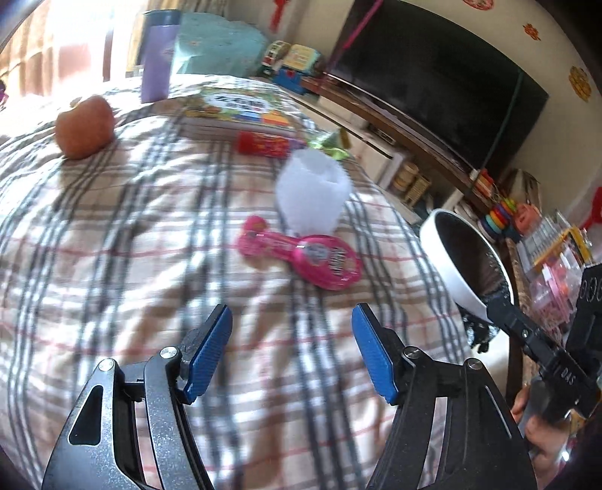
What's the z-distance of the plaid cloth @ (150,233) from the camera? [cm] 16.5
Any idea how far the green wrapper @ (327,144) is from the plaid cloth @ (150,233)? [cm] 26.0
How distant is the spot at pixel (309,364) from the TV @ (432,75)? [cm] 138.6
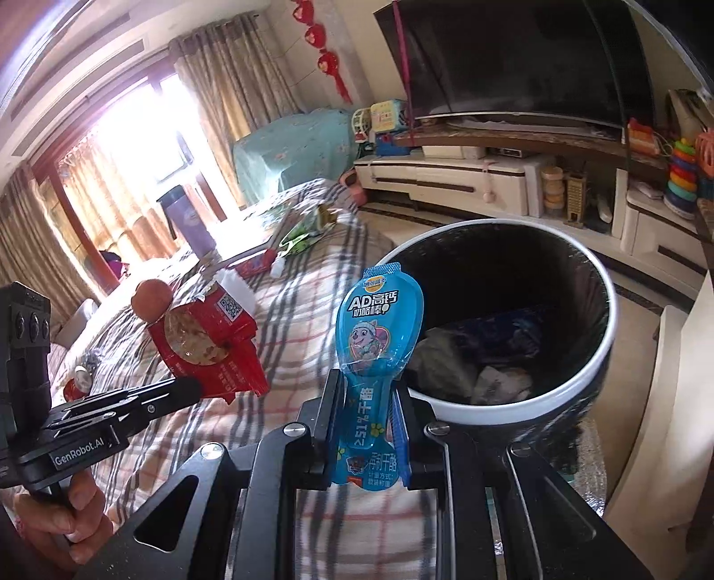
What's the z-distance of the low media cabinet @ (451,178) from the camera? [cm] 110.3
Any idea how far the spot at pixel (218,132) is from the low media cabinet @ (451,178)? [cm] 205.7
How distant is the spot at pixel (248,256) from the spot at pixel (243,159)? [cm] 200.8
